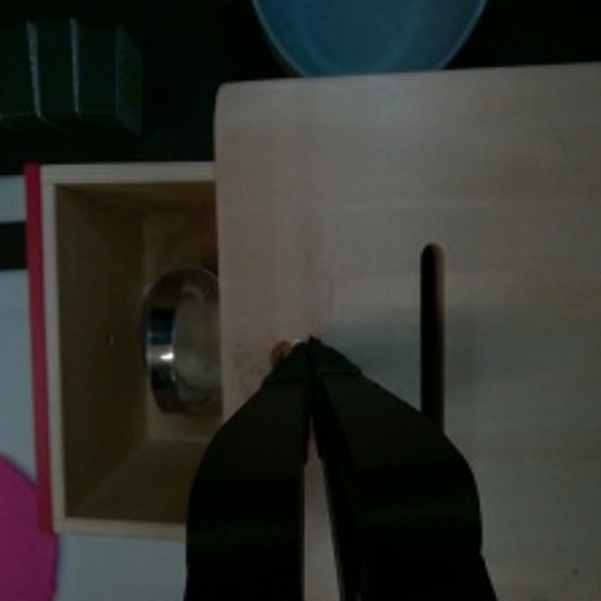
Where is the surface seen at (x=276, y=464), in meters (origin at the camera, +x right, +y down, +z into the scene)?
(-0.005, 0.023, 0.078)

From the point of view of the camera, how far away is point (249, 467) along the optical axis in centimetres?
7.7

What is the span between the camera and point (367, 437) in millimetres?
85

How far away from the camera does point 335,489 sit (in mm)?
113

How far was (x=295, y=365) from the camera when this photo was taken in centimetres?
11.9

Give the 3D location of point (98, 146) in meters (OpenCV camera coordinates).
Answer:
(-0.122, -0.069, 0.251)

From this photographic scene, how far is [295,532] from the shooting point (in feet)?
0.229

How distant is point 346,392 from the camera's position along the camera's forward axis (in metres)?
0.103

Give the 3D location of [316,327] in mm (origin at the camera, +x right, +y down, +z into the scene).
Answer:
(5, 7, 146)

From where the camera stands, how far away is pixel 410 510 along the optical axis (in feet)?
0.233

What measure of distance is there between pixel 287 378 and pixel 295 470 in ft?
0.115

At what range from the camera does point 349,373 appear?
0.112 m

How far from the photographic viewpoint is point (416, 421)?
89 mm
